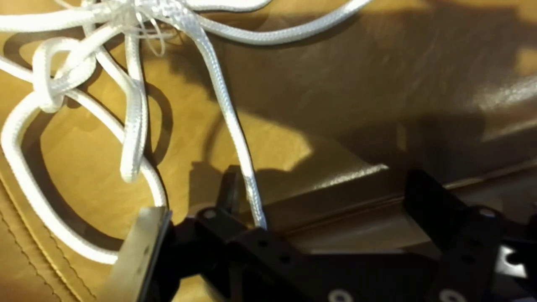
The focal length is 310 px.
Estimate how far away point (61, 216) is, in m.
0.17
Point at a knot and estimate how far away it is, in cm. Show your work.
Location: (51, 88)
Opposite edges: (35, 92), (76, 48)
Apparent size = sqrt((76 - 35)**2 + (92 - 48)**2) = 60 px
Real size ~ 2.8 cm
Distance from the camera = focal length * real size / apparent size = 310 * 2.8 / 60 = 14.5 cm
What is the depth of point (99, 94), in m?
0.16
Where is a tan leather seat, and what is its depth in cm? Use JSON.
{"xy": [401, 92], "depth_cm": 15.2}
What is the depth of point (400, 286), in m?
0.08
